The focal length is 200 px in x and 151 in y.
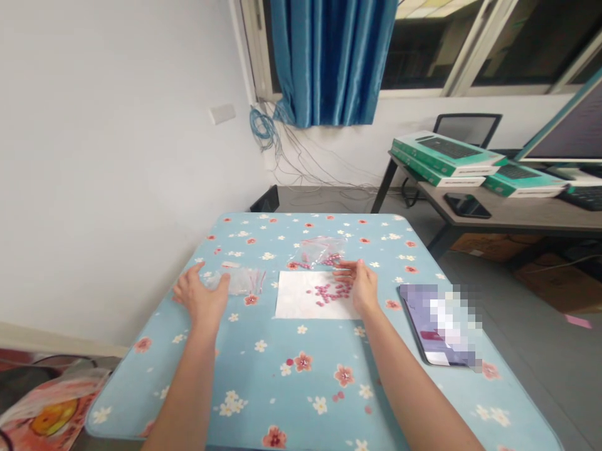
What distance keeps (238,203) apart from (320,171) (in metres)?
1.152

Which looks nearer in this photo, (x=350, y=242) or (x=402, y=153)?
(x=350, y=242)

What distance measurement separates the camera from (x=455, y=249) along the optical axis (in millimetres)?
1416

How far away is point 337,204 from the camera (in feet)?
6.413

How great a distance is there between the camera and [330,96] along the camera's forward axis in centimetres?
149.4

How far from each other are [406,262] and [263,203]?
111.8cm

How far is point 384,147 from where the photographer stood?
1.883 meters

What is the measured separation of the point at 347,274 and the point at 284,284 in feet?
0.458

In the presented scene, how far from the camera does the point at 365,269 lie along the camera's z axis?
38.3 centimetres

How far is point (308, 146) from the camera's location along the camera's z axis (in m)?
1.932

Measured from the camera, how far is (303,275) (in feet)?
1.478

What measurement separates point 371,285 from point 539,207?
0.613 metres

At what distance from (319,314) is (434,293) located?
22.2 cm

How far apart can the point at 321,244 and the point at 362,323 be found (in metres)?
0.241

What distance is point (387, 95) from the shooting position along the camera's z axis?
1.616 meters

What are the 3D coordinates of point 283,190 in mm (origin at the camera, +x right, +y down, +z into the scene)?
(-191, -512, 2183)

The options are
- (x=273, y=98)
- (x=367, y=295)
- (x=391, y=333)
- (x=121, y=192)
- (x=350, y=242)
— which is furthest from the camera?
(x=273, y=98)

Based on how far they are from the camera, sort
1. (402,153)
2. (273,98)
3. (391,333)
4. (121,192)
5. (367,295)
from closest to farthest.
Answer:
1. (391,333)
2. (367,295)
3. (121,192)
4. (402,153)
5. (273,98)

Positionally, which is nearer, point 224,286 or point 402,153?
point 224,286

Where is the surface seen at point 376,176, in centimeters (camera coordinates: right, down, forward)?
(78.6, -68.3, 211.3)

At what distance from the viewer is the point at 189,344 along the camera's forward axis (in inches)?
10.88

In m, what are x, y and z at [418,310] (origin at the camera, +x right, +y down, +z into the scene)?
(0.214, 0.207, 0.370)

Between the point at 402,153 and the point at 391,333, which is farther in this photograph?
the point at 402,153
